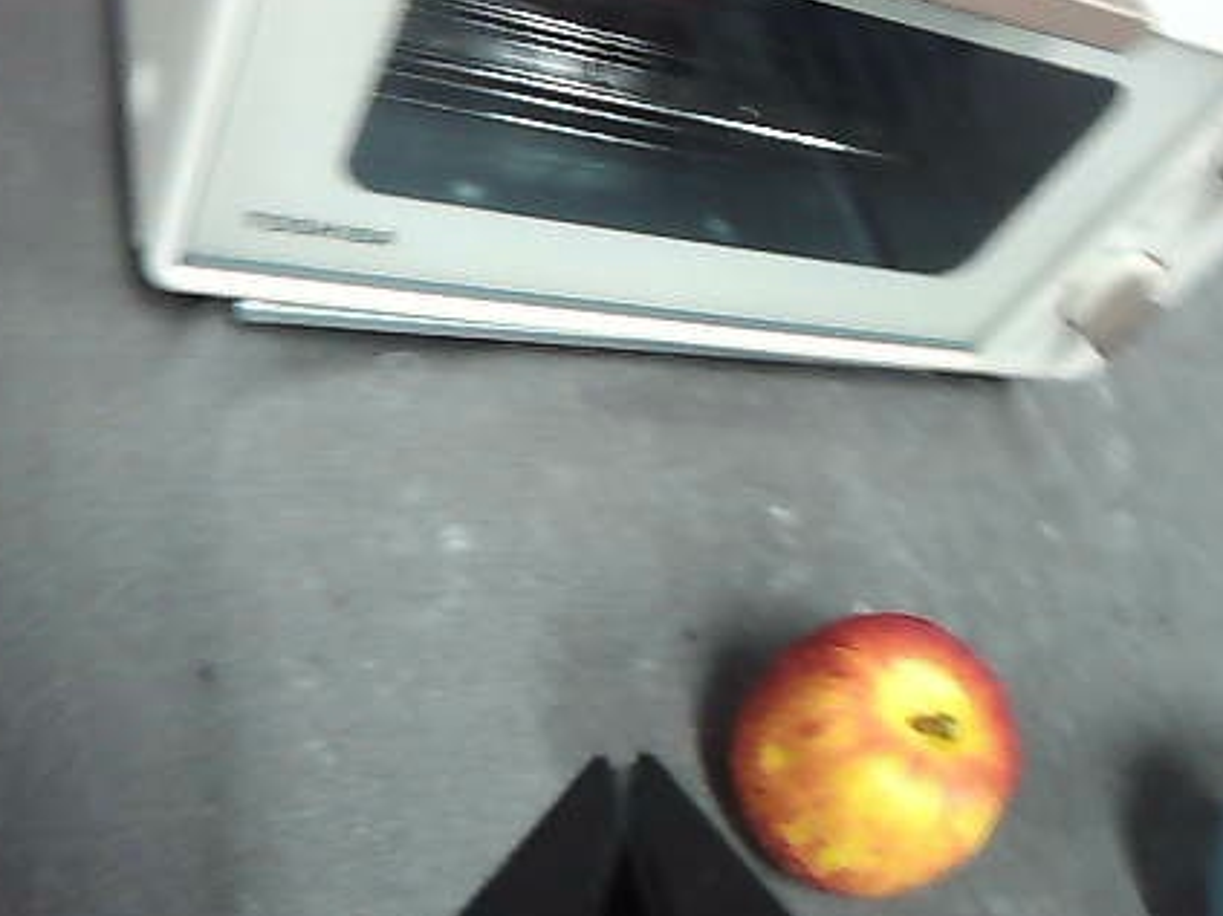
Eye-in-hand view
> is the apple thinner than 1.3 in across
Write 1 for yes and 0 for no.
0
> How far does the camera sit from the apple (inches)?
About 13.3 in.
